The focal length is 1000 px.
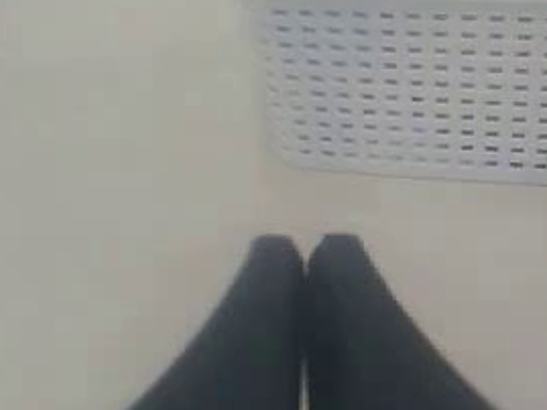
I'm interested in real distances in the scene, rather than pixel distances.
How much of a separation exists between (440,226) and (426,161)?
2.6 centimetres

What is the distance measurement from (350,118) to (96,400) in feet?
0.451

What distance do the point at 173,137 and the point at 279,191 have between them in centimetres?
6.3

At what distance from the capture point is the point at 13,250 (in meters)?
0.401

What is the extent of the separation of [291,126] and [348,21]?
0.210 feet

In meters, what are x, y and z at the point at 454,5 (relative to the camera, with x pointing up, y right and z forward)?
(0.068, 0.062, 0.336)

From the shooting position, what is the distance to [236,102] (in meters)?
0.463

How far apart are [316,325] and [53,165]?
0.360m

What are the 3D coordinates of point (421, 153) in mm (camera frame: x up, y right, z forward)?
(20, 59, 394)

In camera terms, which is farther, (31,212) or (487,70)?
(31,212)

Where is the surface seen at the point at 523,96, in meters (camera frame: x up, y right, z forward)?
(0.039, 0.091, 0.360)

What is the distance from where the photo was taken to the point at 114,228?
1.333 ft

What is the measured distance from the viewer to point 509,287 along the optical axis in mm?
363

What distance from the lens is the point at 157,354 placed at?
35.6cm

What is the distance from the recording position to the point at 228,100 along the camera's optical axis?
18.28 inches

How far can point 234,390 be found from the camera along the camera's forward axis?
0.082 m

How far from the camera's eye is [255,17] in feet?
1.192

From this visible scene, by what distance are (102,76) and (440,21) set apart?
0.669 ft

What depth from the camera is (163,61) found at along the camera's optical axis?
0.494 meters

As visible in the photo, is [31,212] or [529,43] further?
[31,212]
